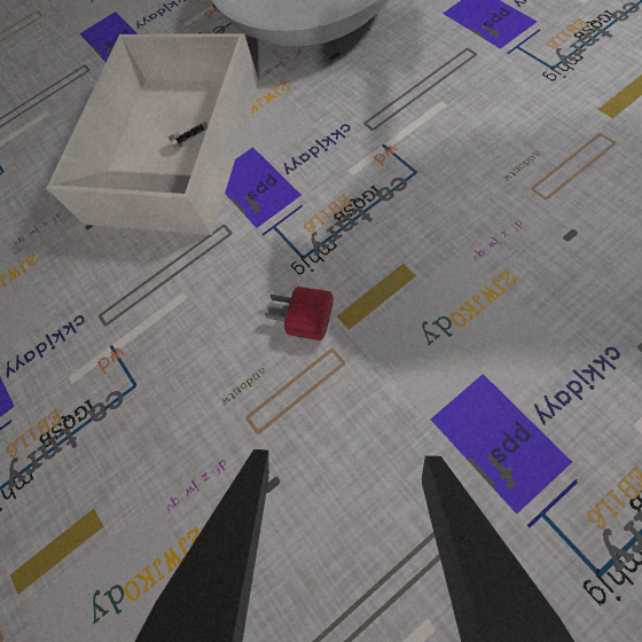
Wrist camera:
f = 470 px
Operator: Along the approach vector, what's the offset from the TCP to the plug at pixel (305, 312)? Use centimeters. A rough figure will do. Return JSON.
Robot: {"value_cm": 14}
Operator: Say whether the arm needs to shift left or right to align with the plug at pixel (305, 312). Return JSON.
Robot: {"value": "left"}
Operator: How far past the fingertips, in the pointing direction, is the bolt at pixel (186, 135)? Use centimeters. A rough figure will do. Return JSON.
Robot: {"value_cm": 26}
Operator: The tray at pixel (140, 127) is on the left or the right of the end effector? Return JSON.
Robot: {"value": "left"}
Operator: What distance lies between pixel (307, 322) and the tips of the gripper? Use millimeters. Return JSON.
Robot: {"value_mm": 135}
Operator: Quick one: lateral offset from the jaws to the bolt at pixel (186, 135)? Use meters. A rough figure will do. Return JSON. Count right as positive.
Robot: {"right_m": -0.12}
